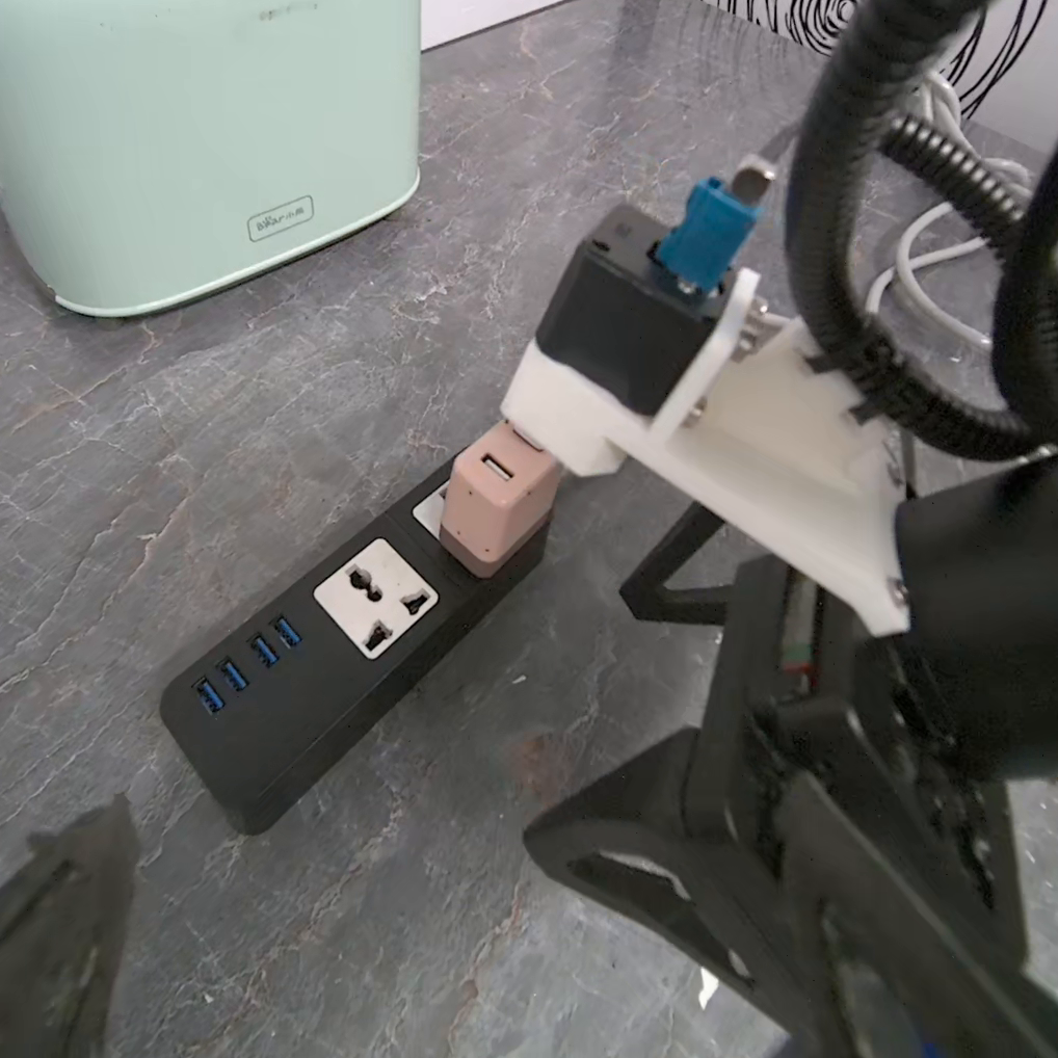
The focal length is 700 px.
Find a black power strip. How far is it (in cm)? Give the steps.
Location: (281, 698)
Edges: (295, 579), (405, 693)
Span in pixels = sqrt((405 - 295)^2 + (693 - 579)^2) = 158 px
Real span: about 5.6 cm
Depth = focal length * real span / span in pixels = 700 * 5.6 / 158 = 24.8 cm
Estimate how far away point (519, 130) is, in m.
0.525
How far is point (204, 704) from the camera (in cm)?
22.9
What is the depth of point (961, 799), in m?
0.139
